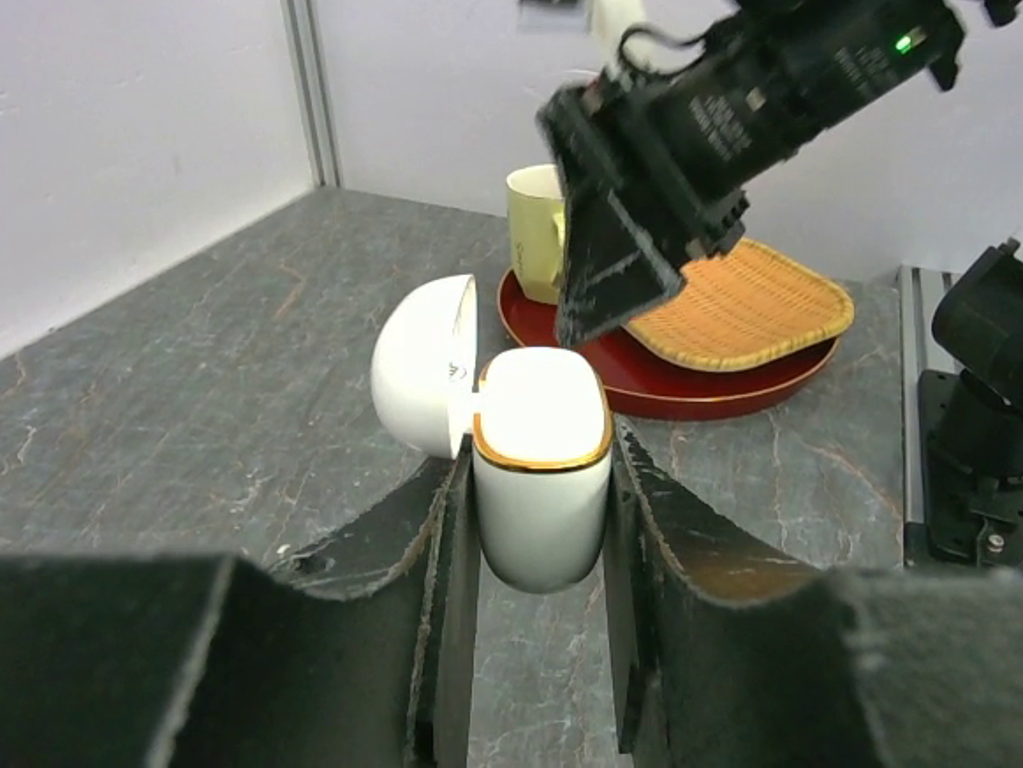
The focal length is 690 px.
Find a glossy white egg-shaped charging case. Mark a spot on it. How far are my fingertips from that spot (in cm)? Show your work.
Where the fingertips would meet: at (546, 434), depth: about 14.9 cm
Glossy white egg-shaped charging case: at (537, 420), depth: about 11.1 cm
Forward = object depth - fingertip depth = 11.1 - 14.9 = -3.8 cm
Right of the fingertips: about -0.1 cm
Down from the fingertips: about -0.7 cm
Straight-line distance = sqrt(forward^2 + right^2 + down^2) = sqrt((-3.8)^2 + (-0.1)^2 + (-0.7)^2) = 3.9 cm
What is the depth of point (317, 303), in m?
0.656
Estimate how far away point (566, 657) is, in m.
0.361
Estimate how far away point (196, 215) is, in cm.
76.7
